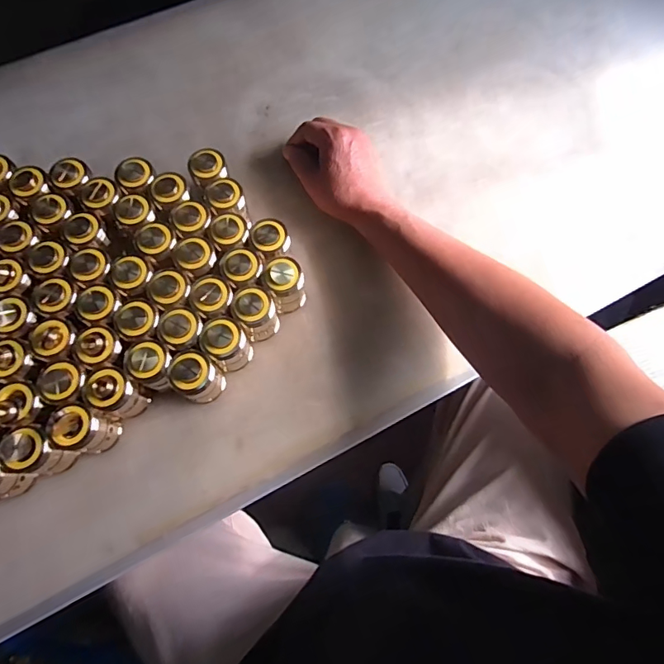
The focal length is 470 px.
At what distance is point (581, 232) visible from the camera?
1.699ft

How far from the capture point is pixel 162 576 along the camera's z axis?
0.554 metres

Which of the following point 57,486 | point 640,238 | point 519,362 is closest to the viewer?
point 519,362

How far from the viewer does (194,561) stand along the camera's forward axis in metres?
0.574

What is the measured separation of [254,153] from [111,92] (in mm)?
200

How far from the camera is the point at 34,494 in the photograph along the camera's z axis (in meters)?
0.428

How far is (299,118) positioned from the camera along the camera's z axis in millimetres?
546

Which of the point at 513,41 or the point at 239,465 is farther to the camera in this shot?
the point at 513,41

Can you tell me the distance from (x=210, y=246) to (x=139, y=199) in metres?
0.088

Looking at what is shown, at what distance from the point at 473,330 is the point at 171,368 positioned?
261 millimetres

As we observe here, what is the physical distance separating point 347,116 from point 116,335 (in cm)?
36.5

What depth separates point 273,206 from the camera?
51.9cm

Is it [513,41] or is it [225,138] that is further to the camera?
[513,41]

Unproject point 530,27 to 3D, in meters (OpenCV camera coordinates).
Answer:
(0.263, -0.406, 0.592)

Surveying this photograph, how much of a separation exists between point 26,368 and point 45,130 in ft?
0.992

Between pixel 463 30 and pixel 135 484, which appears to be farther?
pixel 463 30

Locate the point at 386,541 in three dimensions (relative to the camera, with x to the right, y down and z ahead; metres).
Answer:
(0.062, 0.234, 0.549)

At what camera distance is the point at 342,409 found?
0.466 m

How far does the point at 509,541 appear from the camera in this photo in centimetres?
53.3

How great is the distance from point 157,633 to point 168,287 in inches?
15.14

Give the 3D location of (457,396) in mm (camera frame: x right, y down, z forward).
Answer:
(172, 85, 652)

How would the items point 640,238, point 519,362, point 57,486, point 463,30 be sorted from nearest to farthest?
point 519,362, point 57,486, point 640,238, point 463,30

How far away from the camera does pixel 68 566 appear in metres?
0.415
